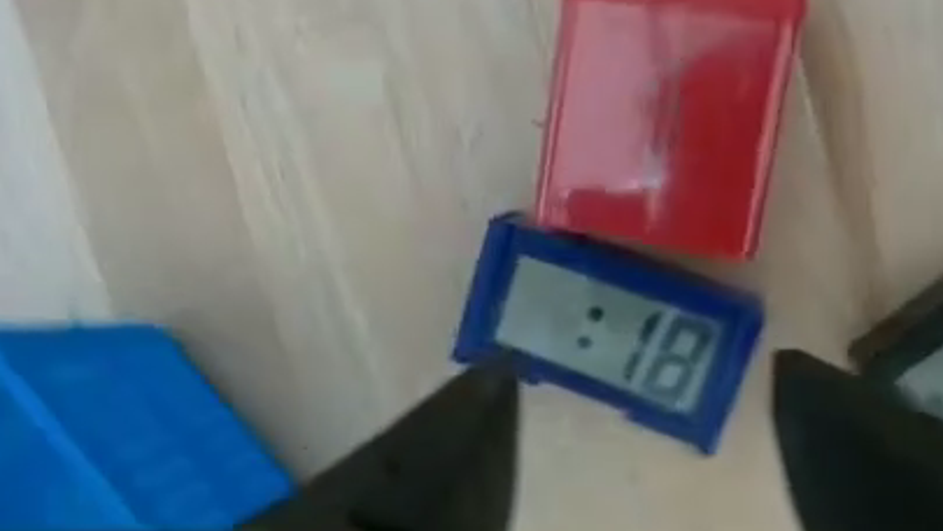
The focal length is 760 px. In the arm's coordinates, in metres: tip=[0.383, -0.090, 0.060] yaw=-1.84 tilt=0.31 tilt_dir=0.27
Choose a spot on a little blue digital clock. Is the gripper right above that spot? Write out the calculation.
Little blue digital clock: at (622, 329)
Going straight down, the gripper lands at: (661, 311)
Gap right in the image ≈ -0.008 m
Gap up in the image ≈ -0.005 m
Image right, in the arm's axes = (cos(yaw), sin(yaw)) = (cos(-1.84), sin(-1.84)) = (-0.266, -0.964)
Image up, in the arm's axes = (-sin(yaw), cos(yaw)) = (0.964, -0.266)
Move = gap right * image right + gap up * image up = -0.008 * (-0.266, -0.964) + (-0.005) * (0.964, -0.266) = (-0.003, 0.009) m
Target = tip + move = (0.383, -0.090) + (-0.003, 0.009) = (0.380, -0.081) m
Length of the move = sqrt((-0.003)^2 + 0.009^2) = 0.009 m
Lined up (within 0.02 m)? 0.009 < 0.02, so yes
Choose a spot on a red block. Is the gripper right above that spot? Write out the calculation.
Red block: at (678, 26)
Going straight down, the gripper lands at: (661, 311)
Gap right in the image ≈ 0.004 m
Gap up in the image ≈ 0.056 m
Image right, in the arm's axes = (cos(yaw), sin(yaw)) = (cos(-1.84), sin(-1.84)) = (-0.266, -0.964)
Image up, in the arm's axes = (-sin(yaw), cos(yaw)) = (0.964, -0.266)
Move = gap right * image right + gap up * image up = 0.004 * (-0.266, -0.964) + 0.056 * (0.964, -0.266) = (0.053, -0.019) m
Target = tip + move = (0.383, -0.090) + (0.053, -0.019) = (0.436, -0.109) m
Length of the move = sqrt(0.053^2 + (-0.019)^2) = 0.056 m
Lined up (within 0.02 m)? 0.056 >= 0.02, so no
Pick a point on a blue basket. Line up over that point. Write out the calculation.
Blue basket: at (94, 445)
Going straight down, the gripper lands at: (661, 311)
Gap right in the image ≈ -0.108 m
Gap up in the image ≈ -0.023 m
Image right, in the arm's axes = (cos(yaw), sin(yaw)) = (cos(-1.84), sin(-1.84)) = (-0.266, -0.964)
Image up, in the arm's axes = (-sin(yaw), cos(yaw)) = (0.964, -0.266)
Move = gap right * image right + gap up * image up = -0.108 * (-0.266, -0.964) + (-0.023) * (0.964, -0.266) = (0.007, 0.110) m
Target = tip + move = (0.383, -0.090) + (0.007, 0.110) = (0.390, 0.020) m
Length of the move = sqrt(0.007^2 + 0.110^2) = 0.110 m
Already lined up (within 0.02 m)? 0.110 >= 0.02, so no
